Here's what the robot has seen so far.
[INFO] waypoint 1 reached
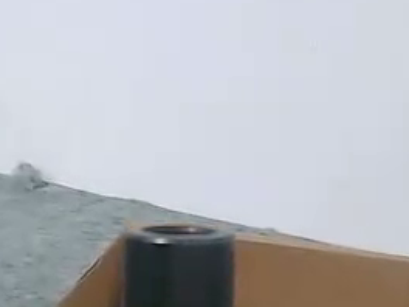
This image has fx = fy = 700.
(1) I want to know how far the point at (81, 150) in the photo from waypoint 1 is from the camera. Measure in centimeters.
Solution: 54
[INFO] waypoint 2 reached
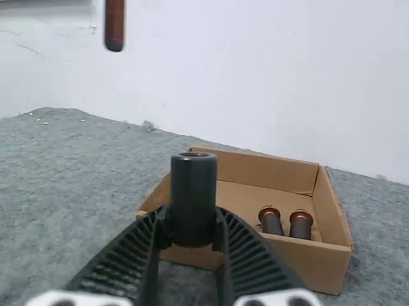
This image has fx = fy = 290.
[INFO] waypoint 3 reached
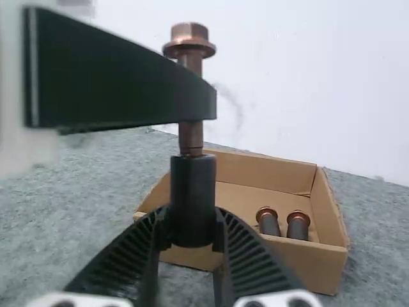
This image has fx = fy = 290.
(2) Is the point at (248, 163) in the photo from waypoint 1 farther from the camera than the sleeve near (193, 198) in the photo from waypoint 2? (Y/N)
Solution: Y
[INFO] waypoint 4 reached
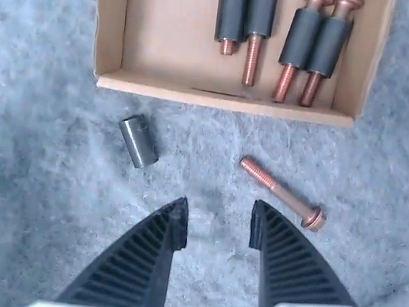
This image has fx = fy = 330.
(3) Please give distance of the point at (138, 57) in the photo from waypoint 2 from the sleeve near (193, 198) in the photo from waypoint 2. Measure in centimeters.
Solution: 46
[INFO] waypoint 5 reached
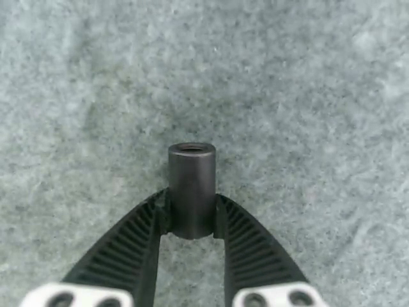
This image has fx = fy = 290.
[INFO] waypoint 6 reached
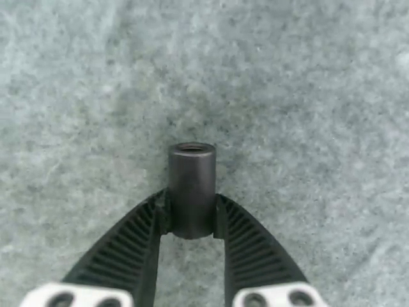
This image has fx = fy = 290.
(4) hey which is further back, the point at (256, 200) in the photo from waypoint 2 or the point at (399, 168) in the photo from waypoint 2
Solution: point at (399, 168) in the photo from waypoint 2
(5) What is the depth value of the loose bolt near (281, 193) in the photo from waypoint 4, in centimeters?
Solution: 24
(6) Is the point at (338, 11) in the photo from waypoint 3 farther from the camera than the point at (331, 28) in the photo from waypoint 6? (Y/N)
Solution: Y
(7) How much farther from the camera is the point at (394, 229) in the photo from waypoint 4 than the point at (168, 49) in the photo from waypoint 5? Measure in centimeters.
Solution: 13
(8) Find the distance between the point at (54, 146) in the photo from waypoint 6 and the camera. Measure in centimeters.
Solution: 12
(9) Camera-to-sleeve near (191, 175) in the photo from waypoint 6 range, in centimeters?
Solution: 11
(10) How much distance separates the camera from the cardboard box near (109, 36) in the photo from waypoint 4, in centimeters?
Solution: 22
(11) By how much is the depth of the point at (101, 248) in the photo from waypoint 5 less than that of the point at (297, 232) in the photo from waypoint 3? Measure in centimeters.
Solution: 17
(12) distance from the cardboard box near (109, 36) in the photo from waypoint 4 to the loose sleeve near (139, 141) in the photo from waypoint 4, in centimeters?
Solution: 7
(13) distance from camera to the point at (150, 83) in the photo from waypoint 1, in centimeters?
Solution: 50
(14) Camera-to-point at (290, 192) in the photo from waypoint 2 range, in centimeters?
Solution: 35
